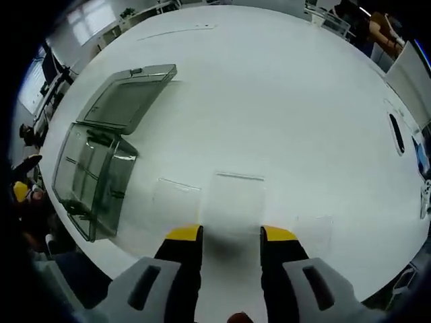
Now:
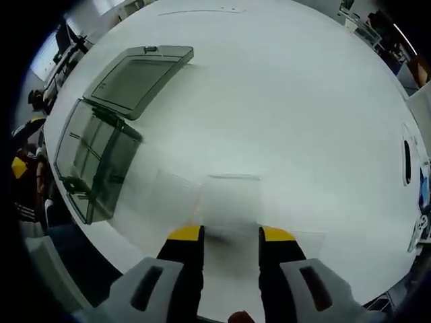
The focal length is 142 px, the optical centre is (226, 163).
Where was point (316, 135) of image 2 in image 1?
[301, 124]
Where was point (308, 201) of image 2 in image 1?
[308, 186]
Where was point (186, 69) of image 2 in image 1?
[172, 86]
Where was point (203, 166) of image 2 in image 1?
[200, 169]
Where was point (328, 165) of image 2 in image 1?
[319, 149]
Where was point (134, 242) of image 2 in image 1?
[140, 258]
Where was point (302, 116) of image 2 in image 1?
[285, 110]
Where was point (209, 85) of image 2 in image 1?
[195, 96]
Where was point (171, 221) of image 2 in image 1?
[175, 228]
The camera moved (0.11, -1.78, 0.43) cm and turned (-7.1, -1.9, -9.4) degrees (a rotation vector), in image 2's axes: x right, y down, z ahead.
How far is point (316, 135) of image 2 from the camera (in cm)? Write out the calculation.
Same point in image 1: (301, 124)
Lens distortion: too large to triangulate
Estimated depth: about 13.8 cm
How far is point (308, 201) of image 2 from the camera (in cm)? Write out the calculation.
Same point in image 1: (308, 186)
Lens distortion: too large to triangulate
Estimated depth: about 12.5 cm
